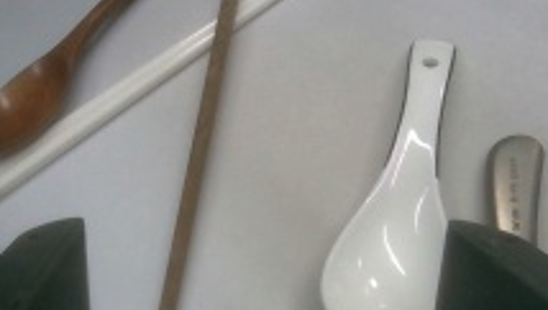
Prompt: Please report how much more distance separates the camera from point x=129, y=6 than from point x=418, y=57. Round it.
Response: 0.05 metres

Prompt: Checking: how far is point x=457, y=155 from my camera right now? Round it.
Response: 0.22 metres

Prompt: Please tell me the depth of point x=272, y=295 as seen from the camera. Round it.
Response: 0.20 metres

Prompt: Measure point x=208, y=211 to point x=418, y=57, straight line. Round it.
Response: 0.10 metres

